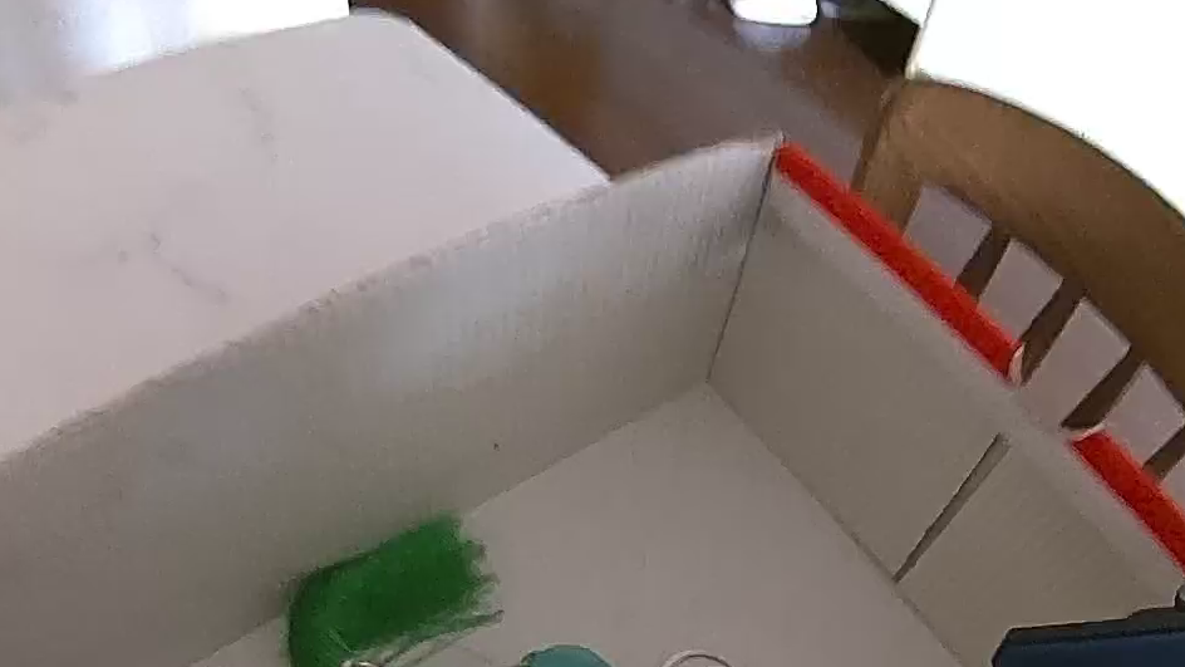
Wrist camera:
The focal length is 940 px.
(1) how far and which way, in camera directions (left/right, up/down, forward/back), is the green tassel at pixel 387,594 from the white cardboard box at pixel 280,431?
(a) left by 0.8 in, down by 1.7 in, forward by 1.7 in (b) right by 0.8 in, up by 1.7 in, forward by 1.7 in (c) left by 0.8 in, up by 1.7 in, forward by 1.7 in (d) right by 0.8 in, down by 1.7 in, forward by 1.7 in
Solution: (d)
(2) Robot gripper fingers open to 0.76 in: is the green tassel narrow enough to fit between them?
(a) No (b) Yes
Solution: (a)
